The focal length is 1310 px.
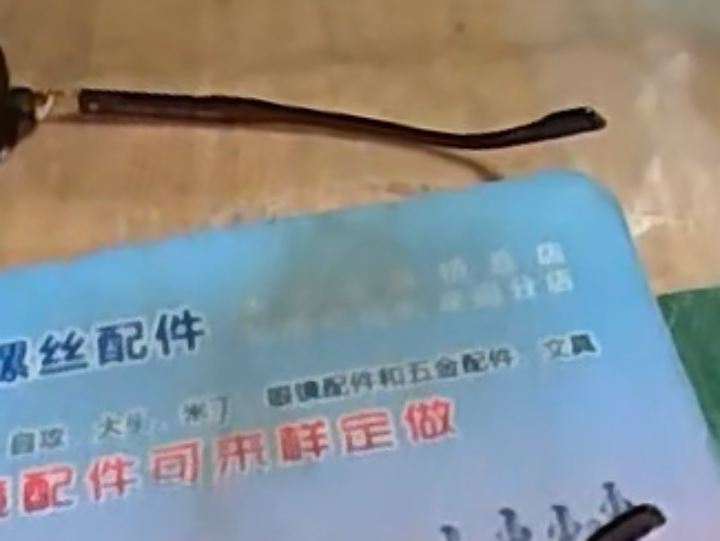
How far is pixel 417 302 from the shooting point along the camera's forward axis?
0.297 metres

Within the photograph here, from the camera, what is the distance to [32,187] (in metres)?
0.326

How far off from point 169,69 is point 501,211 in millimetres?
112

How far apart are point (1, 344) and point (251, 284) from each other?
57 millimetres

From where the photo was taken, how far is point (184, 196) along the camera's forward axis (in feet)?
1.065

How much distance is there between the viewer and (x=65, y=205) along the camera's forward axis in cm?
32.1

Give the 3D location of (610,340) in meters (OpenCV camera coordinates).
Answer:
(0.055, 0.015, 0.289)

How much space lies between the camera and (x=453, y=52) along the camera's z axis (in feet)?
1.156

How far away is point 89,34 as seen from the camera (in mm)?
371

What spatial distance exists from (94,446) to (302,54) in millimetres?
131

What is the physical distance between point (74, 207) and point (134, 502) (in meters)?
0.085

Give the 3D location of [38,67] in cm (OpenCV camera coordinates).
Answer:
(-8.7, -5.5, 35.4)

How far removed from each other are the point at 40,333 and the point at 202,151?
68 mm

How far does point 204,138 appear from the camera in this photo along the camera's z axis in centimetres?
33.6

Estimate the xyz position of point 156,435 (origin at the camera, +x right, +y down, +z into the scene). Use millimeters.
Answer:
(-43, 35, 277)

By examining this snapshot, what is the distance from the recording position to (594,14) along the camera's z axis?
0.352m

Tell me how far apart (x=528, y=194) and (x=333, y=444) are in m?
0.077

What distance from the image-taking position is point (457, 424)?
276mm
